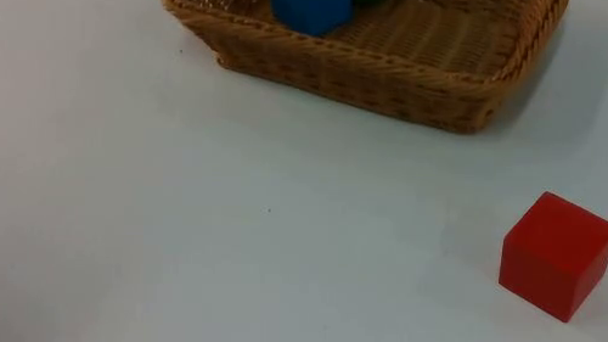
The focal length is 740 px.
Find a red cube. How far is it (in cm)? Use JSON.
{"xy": [558, 256], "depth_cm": 42.7}
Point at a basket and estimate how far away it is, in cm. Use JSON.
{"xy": [389, 84], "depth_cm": 53.6}
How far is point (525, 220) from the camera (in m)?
0.445
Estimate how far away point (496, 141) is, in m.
0.559
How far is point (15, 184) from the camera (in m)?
0.549
